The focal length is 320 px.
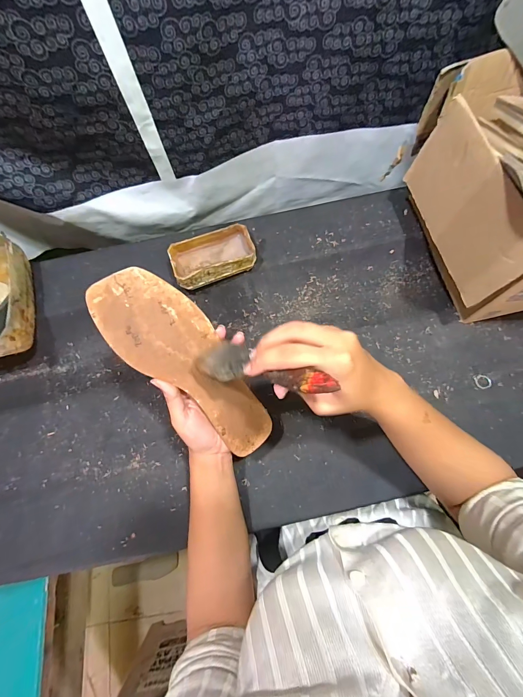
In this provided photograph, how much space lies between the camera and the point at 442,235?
1.417ft

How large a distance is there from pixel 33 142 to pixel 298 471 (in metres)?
0.660

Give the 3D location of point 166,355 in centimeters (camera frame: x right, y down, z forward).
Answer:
(-9.8, 0.7, 33.1)

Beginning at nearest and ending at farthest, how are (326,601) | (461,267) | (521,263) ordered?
(326,601) → (521,263) → (461,267)

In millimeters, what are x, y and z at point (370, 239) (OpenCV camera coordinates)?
(179, -179, 527)

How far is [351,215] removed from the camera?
54.3 cm

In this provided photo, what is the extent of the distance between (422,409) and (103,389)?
1.385ft

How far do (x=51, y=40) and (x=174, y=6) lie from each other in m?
0.159

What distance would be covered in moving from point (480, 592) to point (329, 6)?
2.289ft

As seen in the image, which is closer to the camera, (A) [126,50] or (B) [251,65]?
(A) [126,50]

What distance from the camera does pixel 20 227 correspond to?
73.9 cm

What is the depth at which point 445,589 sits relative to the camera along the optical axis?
0.220 m

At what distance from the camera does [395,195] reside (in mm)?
549

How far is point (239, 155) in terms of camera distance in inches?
25.40

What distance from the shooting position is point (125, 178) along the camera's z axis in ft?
2.031

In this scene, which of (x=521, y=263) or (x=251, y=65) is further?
(x=251, y=65)

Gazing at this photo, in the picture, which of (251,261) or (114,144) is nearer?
(251,261)

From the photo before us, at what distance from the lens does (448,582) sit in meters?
0.224

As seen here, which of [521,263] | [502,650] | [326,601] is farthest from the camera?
[521,263]

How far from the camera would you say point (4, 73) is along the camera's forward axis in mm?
419

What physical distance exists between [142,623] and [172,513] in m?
1.015

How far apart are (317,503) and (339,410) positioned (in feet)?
0.689

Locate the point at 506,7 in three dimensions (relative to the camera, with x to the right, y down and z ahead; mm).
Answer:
(304, -422, 397)
